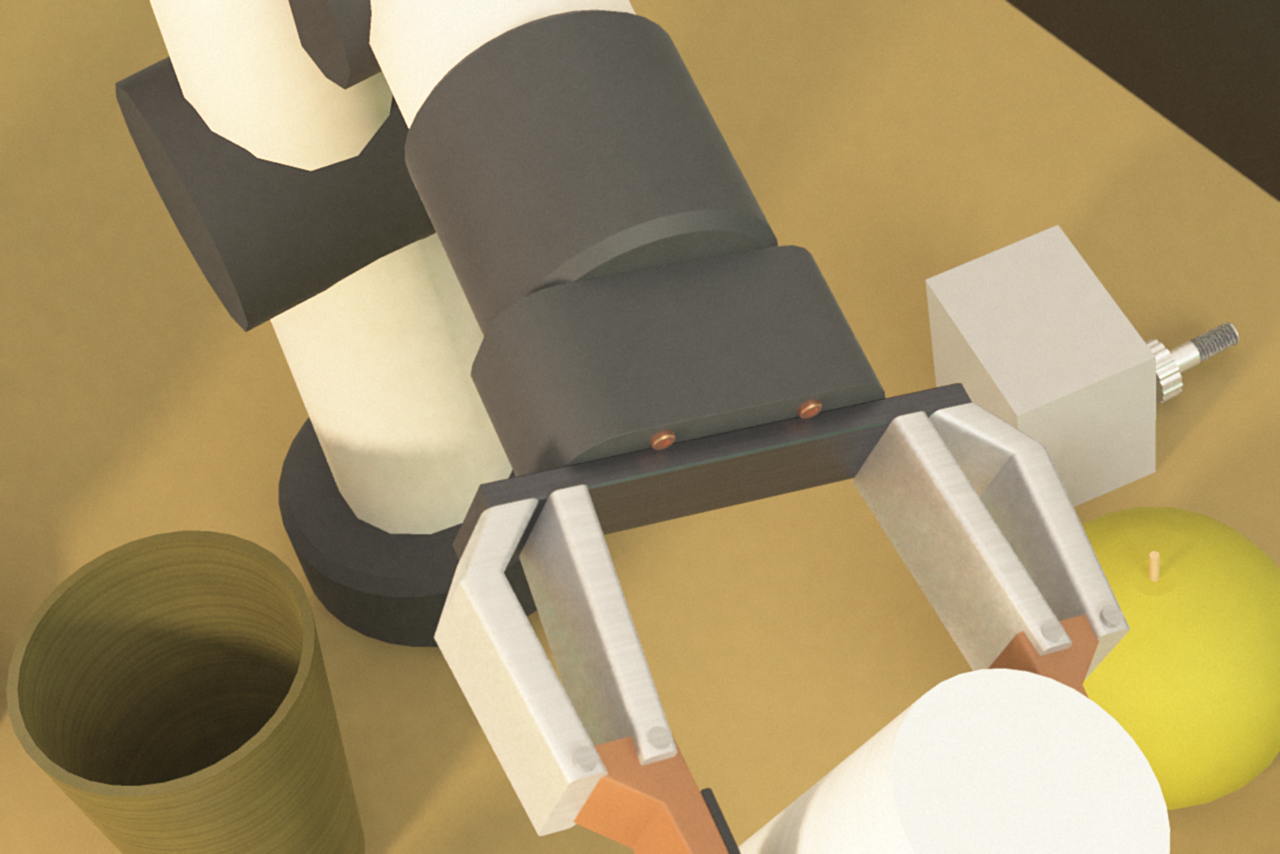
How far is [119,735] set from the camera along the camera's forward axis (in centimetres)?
73.2

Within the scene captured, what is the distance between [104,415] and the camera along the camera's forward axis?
882mm

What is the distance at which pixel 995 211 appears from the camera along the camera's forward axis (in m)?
0.878

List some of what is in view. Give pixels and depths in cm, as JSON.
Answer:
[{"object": "bolt", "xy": [1187, 358], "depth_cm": 81.0}, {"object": "cup", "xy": [184, 698], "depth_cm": 74.5}]

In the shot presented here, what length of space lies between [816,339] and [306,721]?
214 millimetres

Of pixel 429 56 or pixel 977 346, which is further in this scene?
pixel 977 346

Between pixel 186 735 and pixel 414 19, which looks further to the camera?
pixel 186 735

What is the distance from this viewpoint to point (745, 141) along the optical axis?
3.006 ft

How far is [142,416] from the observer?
879 millimetres

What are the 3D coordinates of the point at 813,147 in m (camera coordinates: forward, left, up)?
(0.909, -0.061, 0.098)

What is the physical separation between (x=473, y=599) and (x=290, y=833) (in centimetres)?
24.2

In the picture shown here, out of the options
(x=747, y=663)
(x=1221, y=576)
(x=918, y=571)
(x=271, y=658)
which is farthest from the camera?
(x=747, y=663)

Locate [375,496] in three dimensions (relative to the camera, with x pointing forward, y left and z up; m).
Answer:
(0.773, 0.078, -0.021)

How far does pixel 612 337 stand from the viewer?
0.513 metres

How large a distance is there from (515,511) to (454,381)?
0.843 ft

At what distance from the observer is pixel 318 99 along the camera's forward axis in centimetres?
63.8

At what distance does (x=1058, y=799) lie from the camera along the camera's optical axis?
0.451 metres

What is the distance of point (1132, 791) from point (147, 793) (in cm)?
29.0
